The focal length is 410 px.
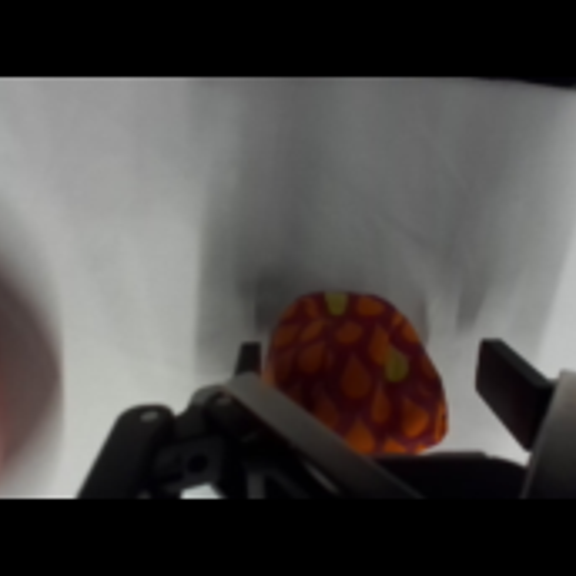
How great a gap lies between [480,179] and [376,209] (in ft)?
0.143

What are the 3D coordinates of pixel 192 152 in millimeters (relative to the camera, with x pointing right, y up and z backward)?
(-37, 53, -159)

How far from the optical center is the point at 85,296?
0.170 metres

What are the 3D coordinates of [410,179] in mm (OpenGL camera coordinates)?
(49, 44, -164)

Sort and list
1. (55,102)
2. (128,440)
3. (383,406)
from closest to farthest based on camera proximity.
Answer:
(128,440) → (383,406) → (55,102)

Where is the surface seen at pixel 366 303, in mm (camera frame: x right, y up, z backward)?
(29, -6, -149)

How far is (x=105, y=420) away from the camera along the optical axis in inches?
7.17

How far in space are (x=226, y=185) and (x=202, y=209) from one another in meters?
0.013

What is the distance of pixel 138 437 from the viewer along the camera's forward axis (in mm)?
92

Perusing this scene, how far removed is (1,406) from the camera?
0.515 ft

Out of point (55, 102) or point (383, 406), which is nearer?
point (383, 406)

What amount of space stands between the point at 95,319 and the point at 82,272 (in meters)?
0.021

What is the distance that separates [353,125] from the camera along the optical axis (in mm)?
159

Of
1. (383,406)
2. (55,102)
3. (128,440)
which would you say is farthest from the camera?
(55,102)

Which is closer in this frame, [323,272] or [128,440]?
[128,440]

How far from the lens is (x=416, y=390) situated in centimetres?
13.5

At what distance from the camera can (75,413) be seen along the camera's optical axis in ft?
0.594

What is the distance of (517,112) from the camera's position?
160mm

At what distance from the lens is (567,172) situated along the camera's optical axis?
165 mm

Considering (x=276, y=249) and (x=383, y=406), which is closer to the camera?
(x=383, y=406)

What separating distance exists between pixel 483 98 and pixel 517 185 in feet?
0.122

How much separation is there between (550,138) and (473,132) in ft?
0.104

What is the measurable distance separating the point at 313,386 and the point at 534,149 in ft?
0.428
